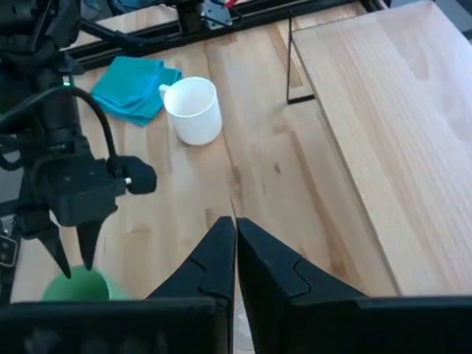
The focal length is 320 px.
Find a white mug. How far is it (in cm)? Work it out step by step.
Position in the image: (189, 97)
Edge pixels: (184, 78), (202, 144)
Size in pixels = √((202 − 184)² + (144 − 78)²) = 68 px
Actual size ≈ 11.3 cm
Depth = focal length × actual size / size in pixels = 320 × 11.3 / 68 = 53.2 cm
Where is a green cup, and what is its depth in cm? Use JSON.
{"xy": [88, 286], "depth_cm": 37.8}
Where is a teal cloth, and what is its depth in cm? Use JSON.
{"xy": [126, 93], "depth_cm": 64.7}
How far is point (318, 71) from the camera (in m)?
0.413
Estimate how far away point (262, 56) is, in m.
0.657
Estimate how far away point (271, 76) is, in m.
0.623
